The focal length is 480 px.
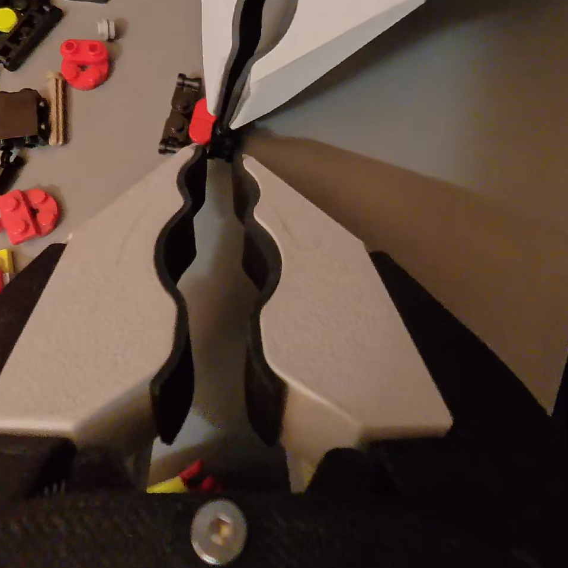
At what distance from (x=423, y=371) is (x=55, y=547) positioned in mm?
53

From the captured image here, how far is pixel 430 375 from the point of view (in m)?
0.08

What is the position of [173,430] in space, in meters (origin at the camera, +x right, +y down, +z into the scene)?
(-0.018, 0.022, 0.079)

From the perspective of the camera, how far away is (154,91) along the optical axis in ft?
0.50

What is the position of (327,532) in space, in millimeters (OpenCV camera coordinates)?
(4, 25, 56)

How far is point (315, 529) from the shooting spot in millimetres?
56

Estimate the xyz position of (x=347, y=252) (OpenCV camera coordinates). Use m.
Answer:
(0.012, -0.007, 0.098)

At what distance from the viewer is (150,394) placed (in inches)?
2.75

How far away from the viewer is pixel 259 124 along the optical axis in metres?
0.16

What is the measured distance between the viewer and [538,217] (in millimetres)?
167

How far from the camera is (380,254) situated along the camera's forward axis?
9.8cm

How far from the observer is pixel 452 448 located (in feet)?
0.23

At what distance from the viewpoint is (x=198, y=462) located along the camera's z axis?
14.0cm
